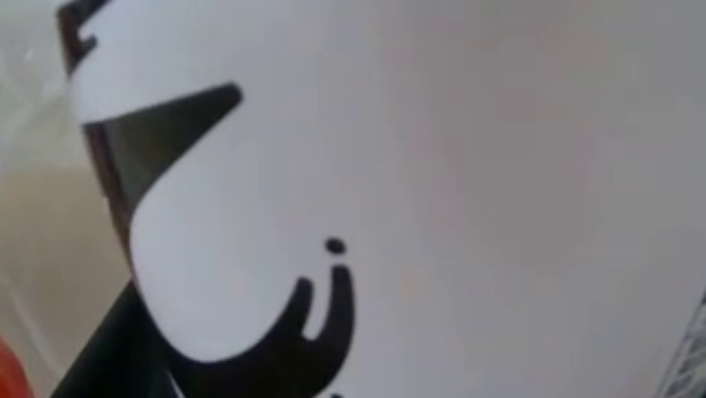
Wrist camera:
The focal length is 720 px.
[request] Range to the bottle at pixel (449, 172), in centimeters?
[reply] About 5.2 centimeters.
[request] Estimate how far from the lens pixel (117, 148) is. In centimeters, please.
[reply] It's 6.1 centimeters away.
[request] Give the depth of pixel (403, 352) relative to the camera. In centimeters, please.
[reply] About 5.9 centimeters from the camera.
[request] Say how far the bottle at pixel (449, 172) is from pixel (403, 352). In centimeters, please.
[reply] The distance is about 1.7 centimeters.
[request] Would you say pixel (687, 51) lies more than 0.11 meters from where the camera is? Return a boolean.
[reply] false
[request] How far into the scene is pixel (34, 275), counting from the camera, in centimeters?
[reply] It's roughly 25.2 centimeters from the lens.
